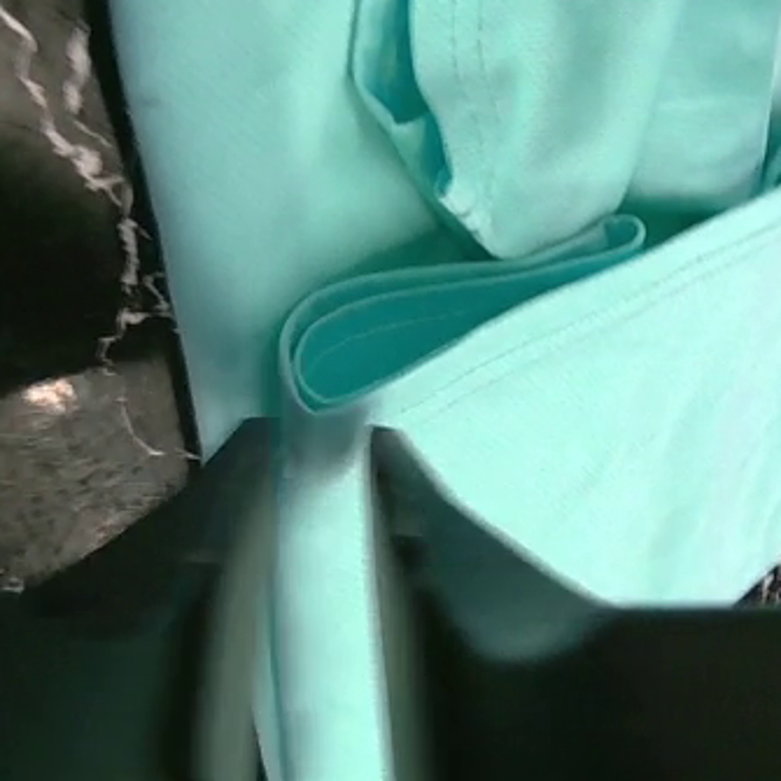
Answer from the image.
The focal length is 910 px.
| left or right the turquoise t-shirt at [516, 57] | Right |
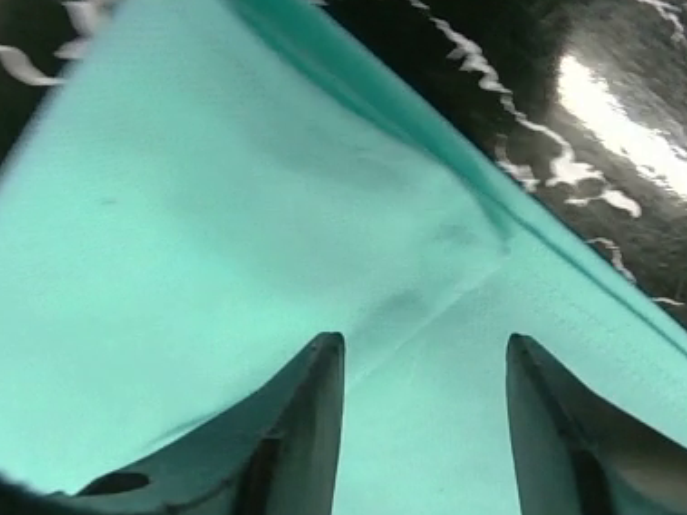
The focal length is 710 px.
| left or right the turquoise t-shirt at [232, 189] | Left |
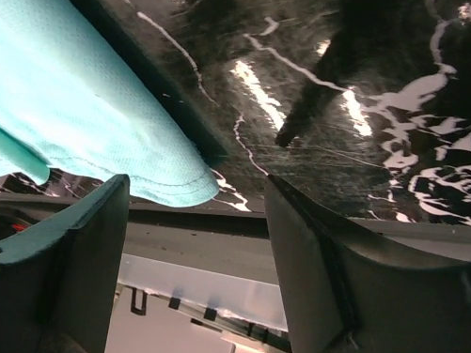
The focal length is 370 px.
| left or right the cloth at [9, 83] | Left |
